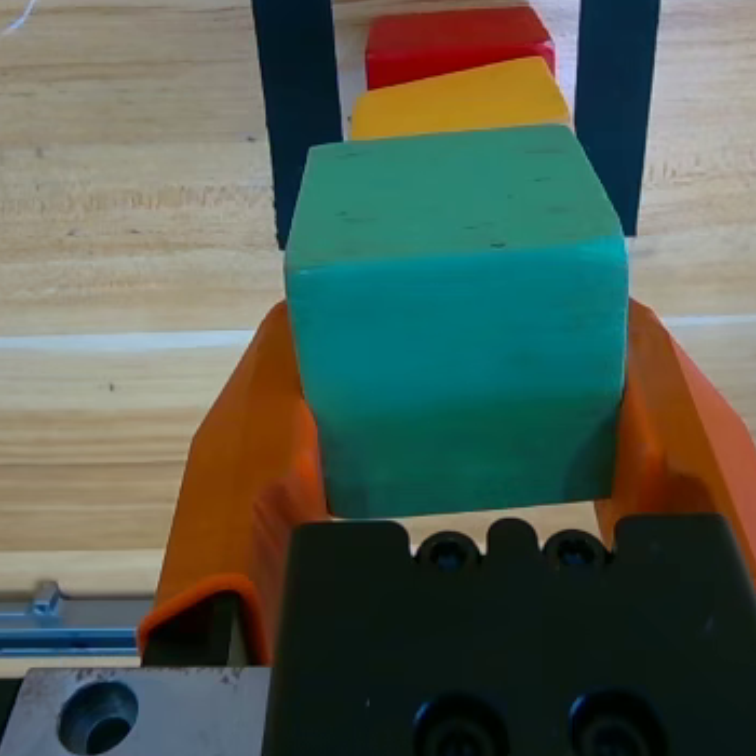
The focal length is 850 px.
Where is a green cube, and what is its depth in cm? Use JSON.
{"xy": [452, 314], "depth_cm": 11.0}
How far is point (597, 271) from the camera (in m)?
0.107
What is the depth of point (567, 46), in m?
0.217
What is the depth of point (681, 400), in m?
0.113
